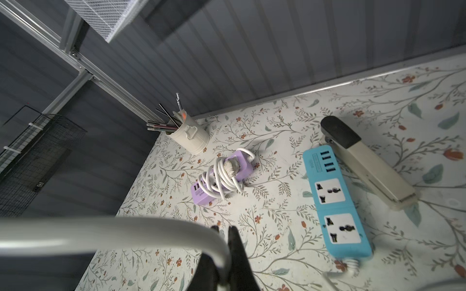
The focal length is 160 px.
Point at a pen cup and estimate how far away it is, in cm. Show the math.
Position in the image: (190, 135)
Endpoints: (179, 126), (205, 146)
Size in the image = √((205 − 179)² + (146 − 126)²) = 33 px
Real size ≈ 10.7 cm
Distance from the camera = focal length × real size / size in the image = 160 × 10.7 / 33 = 51.9 cm
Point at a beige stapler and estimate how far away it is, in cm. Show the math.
Position in the image: (384, 181)
Endpoints: (356, 174), (375, 153)
Size in the image = √((375 − 356)² + (174 − 153)²) = 28 px
Real size ≈ 4.0 cm
Distance from the camera = focal length × real size / size in the image = 160 × 4.0 / 28 = 22.9 cm
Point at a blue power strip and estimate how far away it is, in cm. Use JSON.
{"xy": [345, 238], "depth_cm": 21.4}
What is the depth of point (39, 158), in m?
0.53
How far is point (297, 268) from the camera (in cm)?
25.0
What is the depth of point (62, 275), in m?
0.60
